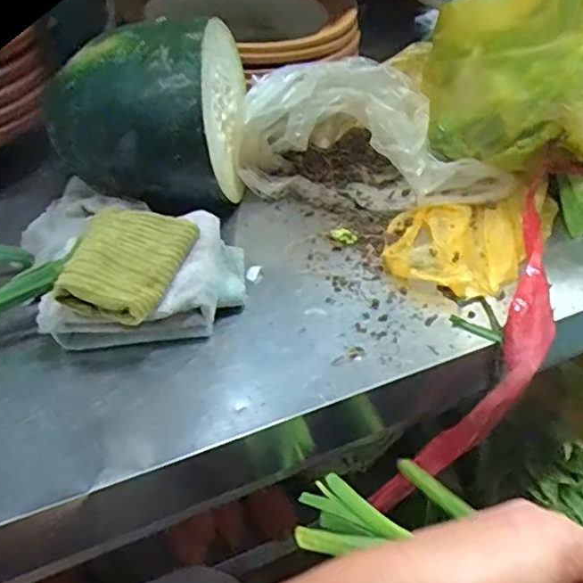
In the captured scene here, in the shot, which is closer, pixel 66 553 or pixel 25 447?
pixel 66 553

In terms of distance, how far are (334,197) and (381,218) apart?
0.06 metres

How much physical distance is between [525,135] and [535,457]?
33.7cm

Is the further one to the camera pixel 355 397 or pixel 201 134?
pixel 201 134

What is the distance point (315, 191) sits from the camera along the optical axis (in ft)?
2.23

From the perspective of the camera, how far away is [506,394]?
47.2 centimetres

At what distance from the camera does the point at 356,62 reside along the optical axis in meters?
0.65

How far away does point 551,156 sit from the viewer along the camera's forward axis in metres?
0.65

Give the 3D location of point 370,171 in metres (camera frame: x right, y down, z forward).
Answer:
(0.092, -0.139, 0.710)

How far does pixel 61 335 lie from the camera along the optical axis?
1.576 feet

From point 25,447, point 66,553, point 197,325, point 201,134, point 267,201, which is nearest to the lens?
point 66,553

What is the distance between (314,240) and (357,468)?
262 millimetres

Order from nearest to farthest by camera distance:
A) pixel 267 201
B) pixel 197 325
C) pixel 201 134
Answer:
pixel 197 325 → pixel 201 134 → pixel 267 201

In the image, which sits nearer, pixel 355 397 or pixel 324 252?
pixel 355 397

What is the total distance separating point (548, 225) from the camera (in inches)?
24.32

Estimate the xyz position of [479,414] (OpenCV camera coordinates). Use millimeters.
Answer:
(146, 96, 476)

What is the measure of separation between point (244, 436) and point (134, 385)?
0.10 metres

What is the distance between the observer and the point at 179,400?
17.64 inches

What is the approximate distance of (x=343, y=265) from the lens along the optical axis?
582mm

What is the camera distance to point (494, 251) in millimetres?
584

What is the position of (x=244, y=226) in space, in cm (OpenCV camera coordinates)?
(-4.8, -6.7, 63.5)

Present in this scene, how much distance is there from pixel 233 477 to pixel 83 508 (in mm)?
104

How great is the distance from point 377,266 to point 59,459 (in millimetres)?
319
